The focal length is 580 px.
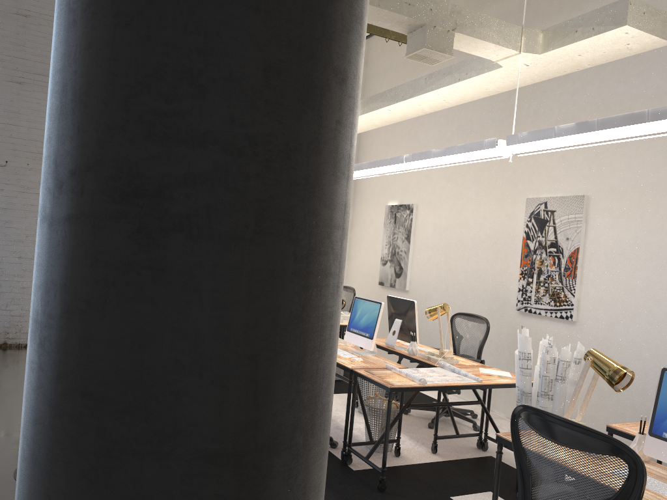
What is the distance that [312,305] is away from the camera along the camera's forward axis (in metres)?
0.90

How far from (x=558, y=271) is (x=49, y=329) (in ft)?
17.8

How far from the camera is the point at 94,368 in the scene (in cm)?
79

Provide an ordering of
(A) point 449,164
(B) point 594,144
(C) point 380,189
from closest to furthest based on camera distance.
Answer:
(B) point 594,144, (A) point 449,164, (C) point 380,189

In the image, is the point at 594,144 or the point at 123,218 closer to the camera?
the point at 123,218

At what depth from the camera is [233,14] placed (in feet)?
2.58

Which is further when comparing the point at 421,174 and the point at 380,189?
the point at 380,189

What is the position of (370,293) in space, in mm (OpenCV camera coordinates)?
(562, 525, 8826)

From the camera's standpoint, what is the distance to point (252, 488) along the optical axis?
2.74 ft

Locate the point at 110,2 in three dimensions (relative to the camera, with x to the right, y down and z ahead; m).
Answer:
(-0.31, -0.35, 0.79)

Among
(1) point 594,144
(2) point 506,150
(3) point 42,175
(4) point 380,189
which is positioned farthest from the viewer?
(4) point 380,189

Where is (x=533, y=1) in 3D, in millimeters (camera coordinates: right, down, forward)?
(2155, -2770, 6215)

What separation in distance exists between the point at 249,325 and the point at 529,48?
3.87 metres

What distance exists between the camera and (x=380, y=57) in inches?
357

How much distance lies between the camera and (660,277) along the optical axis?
472 centimetres

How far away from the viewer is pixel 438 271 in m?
7.35

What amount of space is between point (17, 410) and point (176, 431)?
16.2 feet

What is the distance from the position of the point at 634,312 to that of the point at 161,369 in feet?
16.4

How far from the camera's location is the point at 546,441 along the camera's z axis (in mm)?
2164

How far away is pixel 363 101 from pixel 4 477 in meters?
4.72

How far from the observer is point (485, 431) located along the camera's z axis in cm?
494

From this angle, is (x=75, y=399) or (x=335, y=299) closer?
(x=75, y=399)

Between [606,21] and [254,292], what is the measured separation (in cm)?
361
